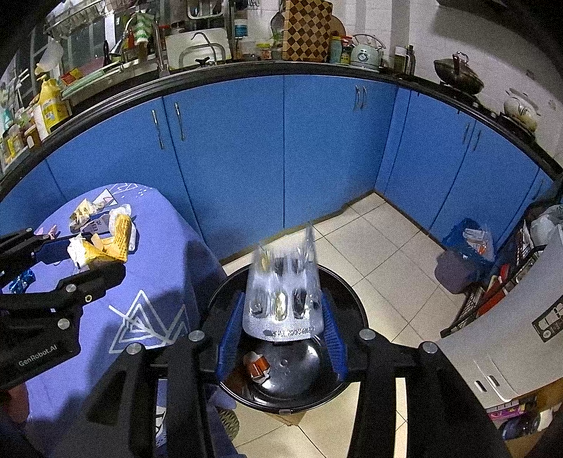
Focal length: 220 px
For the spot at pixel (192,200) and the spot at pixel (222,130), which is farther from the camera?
the spot at pixel (192,200)
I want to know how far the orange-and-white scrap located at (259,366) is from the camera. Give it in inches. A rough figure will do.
15 in
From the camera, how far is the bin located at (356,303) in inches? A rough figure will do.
10 in
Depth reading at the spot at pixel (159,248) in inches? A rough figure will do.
10 in
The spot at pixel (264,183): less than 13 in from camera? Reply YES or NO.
NO
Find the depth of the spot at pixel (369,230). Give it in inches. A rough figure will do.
43 in
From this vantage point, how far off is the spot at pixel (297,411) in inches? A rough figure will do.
7 in
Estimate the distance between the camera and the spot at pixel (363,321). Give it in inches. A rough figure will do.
10 in
